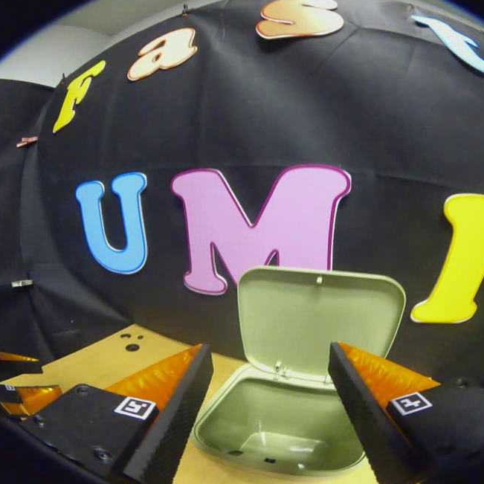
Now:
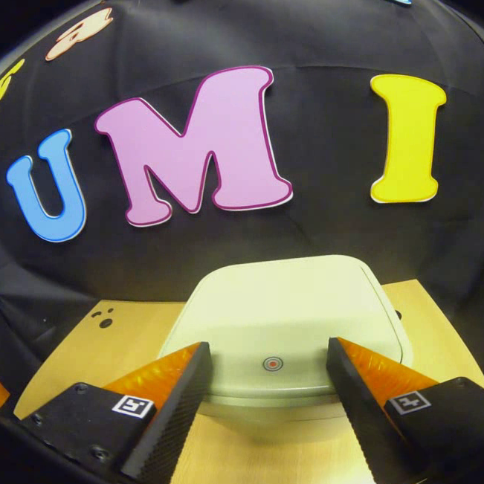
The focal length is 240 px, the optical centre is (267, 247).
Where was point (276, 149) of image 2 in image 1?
[337, 263]
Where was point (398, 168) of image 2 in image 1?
[444, 294]
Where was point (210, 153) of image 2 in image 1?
[274, 251]
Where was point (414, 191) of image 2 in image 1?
[452, 313]
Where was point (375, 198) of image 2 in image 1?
[413, 317]
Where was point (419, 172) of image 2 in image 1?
[463, 297]
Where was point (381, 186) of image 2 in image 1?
[422, 307]
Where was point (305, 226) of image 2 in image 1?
hidden
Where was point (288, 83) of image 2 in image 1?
[365, 193]
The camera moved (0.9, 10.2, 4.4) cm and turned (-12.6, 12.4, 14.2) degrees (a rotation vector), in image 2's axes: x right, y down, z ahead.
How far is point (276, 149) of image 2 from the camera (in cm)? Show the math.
Match in image 1: (337, 263)
Lens distortion: too large to triangulate
Estimated depth: about 36.7 cm
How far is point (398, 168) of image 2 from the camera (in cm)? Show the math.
Match in image 1: (444, 294)
Lens distortion: too large to triangulate
Estimated depth: about 37.1 cm
